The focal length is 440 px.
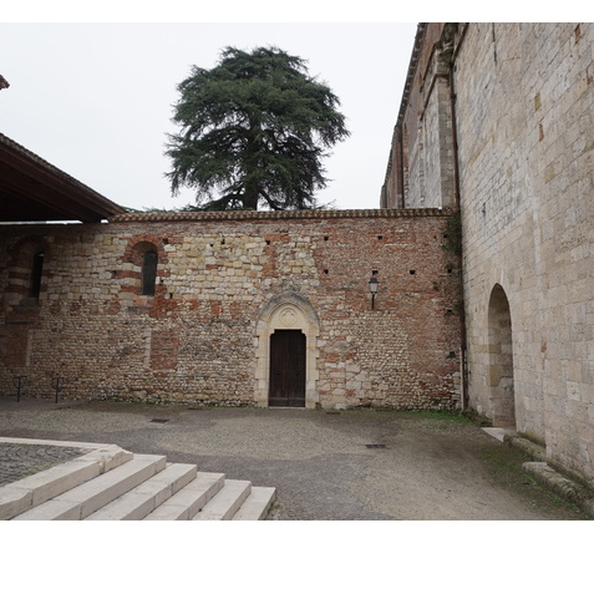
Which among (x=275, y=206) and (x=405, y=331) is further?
(x=275, y=206)

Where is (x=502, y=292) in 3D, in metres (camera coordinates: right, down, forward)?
(4.01, -0.10, 8.37)

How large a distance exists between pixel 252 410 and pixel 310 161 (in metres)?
13.0

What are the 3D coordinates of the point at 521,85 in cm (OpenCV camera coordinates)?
(348, -328, 646)

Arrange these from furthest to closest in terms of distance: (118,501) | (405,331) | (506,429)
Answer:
(405,331), (506,429), (118,501)

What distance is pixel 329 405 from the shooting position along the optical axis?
1097cm

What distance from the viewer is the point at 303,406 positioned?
37.3 feet

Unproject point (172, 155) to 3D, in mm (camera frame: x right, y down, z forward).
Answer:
(-5657, -6475, 19645)

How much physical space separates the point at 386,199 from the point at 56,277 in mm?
18365

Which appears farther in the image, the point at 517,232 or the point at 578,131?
the point at 517,232

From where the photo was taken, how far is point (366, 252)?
11.2 metres

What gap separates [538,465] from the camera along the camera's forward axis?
5690 mm

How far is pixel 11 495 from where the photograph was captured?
11.7 feet

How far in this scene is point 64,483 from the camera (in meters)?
4.03

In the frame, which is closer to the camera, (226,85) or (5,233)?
(5,233)

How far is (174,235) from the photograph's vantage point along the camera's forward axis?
12.0m

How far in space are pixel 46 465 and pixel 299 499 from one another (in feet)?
8.61

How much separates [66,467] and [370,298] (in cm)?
801

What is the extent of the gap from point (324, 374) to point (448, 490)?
19.3 ft

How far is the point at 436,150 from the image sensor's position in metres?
11.6

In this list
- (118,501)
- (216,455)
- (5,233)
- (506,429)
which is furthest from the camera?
(5,233)

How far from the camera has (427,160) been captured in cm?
1339

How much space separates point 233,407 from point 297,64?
56.5 feet
